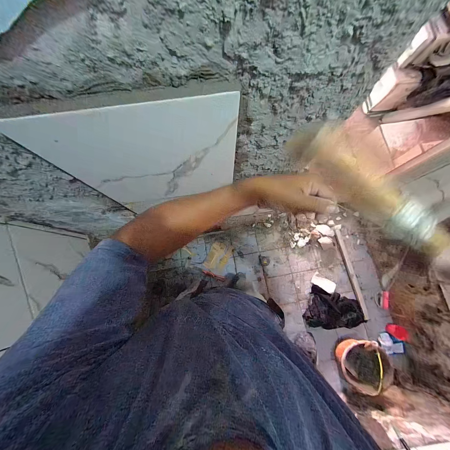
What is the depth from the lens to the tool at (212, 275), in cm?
143.0
